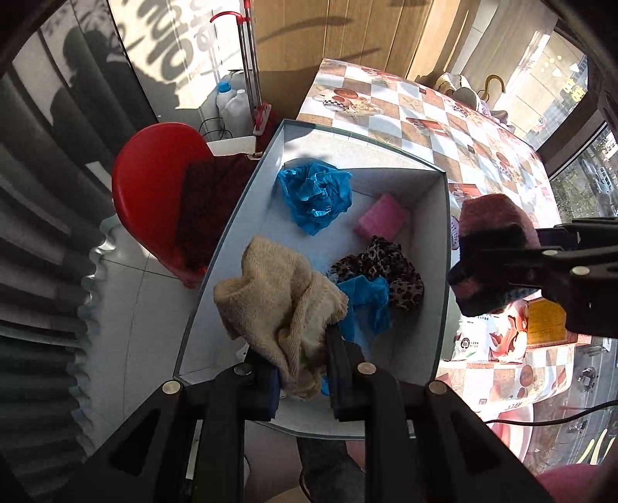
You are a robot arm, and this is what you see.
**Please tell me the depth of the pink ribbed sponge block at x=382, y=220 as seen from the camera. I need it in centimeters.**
28.4 cm

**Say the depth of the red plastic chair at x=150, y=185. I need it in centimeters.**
43.1 cm

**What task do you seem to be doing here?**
I seem to be picking up or placing soft items, such as cloths, at a shallow open container.

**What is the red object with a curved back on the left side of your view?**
It is a red plastic chair with a dark cloth lying on it.

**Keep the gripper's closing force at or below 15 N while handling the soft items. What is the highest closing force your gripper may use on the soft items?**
The highest closing force allowed is 15 N.

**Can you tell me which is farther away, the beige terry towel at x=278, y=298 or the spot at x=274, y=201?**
the spot at x=274, y=201

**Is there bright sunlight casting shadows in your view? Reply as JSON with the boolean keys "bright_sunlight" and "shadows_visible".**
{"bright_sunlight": true, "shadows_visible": true}

